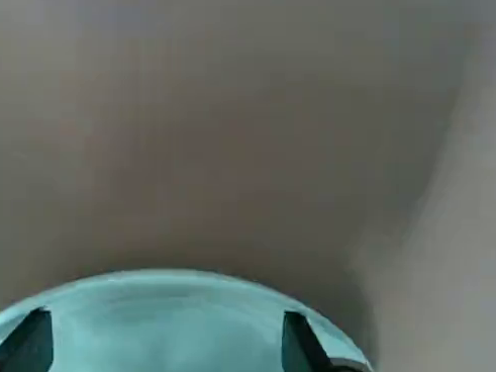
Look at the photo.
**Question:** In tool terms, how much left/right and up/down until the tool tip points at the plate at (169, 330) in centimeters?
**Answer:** left: 0.0, down: 0.5

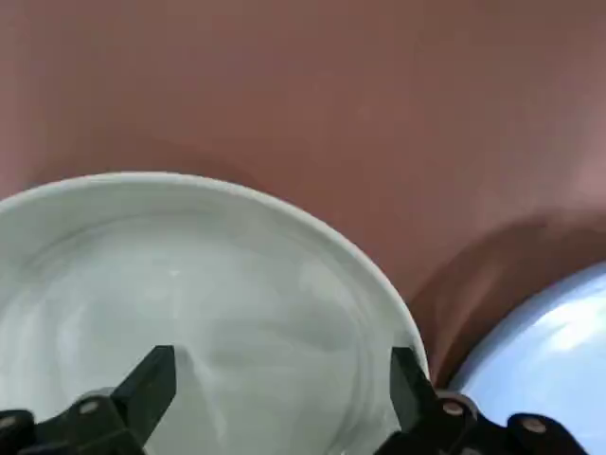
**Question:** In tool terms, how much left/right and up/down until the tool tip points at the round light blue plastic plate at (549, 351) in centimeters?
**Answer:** right: 11.9, down: 0.4

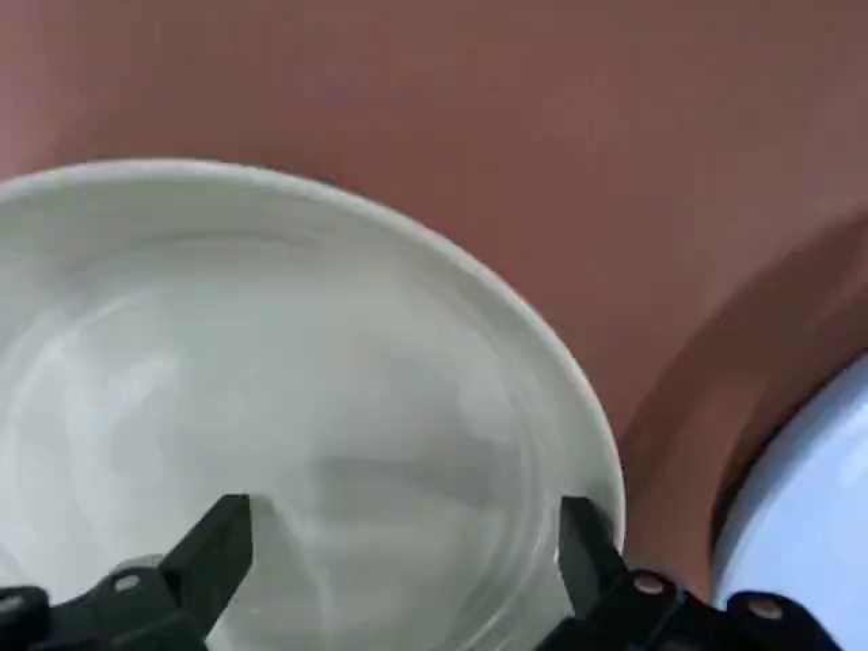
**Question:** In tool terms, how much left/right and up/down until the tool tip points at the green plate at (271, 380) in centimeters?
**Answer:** left: 3.5, up: 4.0

